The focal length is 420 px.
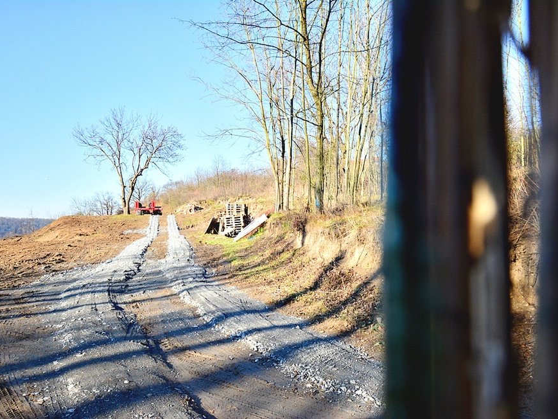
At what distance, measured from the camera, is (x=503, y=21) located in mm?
902

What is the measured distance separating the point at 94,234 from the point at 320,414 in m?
26.1

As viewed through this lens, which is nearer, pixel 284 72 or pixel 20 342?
pixel 20 342

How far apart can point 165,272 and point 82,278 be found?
2172 mm

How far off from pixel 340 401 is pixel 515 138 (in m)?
3.50

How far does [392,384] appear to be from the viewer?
1183 mm

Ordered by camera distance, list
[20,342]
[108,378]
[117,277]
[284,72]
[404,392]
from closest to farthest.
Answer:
[404,392], [108,378], [20,342], [117,277], [284,72]

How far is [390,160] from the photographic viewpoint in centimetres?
118

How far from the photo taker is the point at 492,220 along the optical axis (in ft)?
2.91

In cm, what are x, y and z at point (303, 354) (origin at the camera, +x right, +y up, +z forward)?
(30, -179, 521)

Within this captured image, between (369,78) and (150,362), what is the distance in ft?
36.3

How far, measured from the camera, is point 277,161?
79.1 feet

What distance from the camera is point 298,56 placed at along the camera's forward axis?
16172 millimetres

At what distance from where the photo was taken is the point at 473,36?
912 mm

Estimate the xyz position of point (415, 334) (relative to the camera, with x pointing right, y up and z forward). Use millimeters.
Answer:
(335, -306, 1037)

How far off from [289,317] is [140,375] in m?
3.12

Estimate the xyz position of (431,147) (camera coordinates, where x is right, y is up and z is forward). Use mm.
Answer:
(357, 145, 994)

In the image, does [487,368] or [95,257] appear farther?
[95,257]

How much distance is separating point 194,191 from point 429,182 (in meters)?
64.9

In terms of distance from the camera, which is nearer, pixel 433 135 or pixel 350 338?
pixel 433 135

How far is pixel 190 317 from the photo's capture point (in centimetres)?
711

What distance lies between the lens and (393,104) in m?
1.15

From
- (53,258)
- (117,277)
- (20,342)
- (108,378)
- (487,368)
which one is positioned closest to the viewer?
(487,368)
